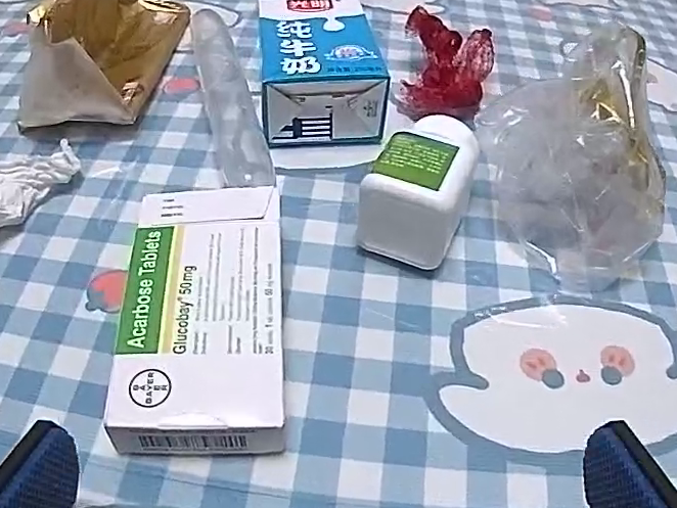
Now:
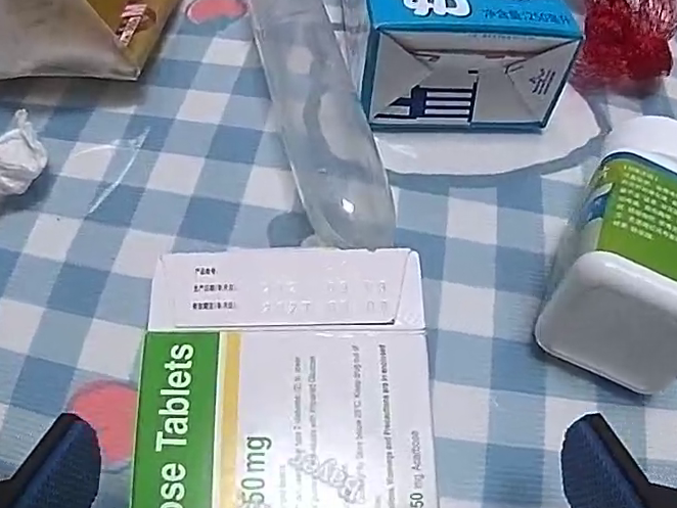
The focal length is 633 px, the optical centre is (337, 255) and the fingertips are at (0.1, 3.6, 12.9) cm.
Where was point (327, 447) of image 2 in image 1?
[224, 270]
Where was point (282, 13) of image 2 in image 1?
[221, 85]
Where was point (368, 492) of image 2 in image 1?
[243, 288]
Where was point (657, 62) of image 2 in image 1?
[470, 95]
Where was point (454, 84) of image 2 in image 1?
[318, 115]
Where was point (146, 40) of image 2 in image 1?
[139, 102]
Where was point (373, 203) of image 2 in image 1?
[267, 182]
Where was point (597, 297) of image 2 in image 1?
[371, 199]
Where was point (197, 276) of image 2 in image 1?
[163, 203]
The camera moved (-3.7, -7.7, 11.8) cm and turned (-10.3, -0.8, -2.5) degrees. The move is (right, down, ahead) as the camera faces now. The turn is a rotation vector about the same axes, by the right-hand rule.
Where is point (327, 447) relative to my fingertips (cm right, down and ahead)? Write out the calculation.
In image 1: (224, 270)
Lens distortion: small
Corrected for the turn = (224, 270) rotated by (10.3, 0.8, 2.5) degrees = (234, 151)
Shift in y = 151 - 447 = -296 px
Pixels from centre = 151 - 255 = -104 px
Depth = (focal length * move down - pixels from centre * move ahead) / shift = (633 * (-7.7) - (-104) * 11.8) / (-296) = (-4874.1 - (-1227.2)) / (-296) = -3646.9 / (-296) = 12.3 cm
Right of the camera ~ -0.2 cm
Down from the camera ~ 3.9 cm
Offset = (right, down, depth) - fingertips = (-0.2, 3.9, 12.3) - (0.1, 3.6, 12.9) = (-0.3, 0.3, -0.6) cm
Between the fingers? yes
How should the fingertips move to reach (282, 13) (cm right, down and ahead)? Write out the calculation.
In image 1: (221, 85)
Lens distortion: noticeable, but triangulation still works here
Corrected for the turn = (221, 85) rotated by (10.3, 0.8, 2.5) degrees = (233, -49)
Shift in y = -49 - 13 = -62 px
Pixels from centre = -49 - 255 = -304 px
Depth = (focal length * move down - pixels from centre * move ahead) / shift = (633 * (-7.7) - (-304) * 11.8) / (-62) = (-4874.1 - (-3587.2)) / (-62) = -1286.9 / (-62) = 20.8 cm
Right of the camera ~ -1.9 cm
Down from the camera ~ -8.4 cm
Offset = (right, down, depth) - fingertips = (-1.9, -8.4, 20.8) - (0.1, 3.6, 12.9) = (-2.0, -12.0, 7.9) cm
Between the fingers? no
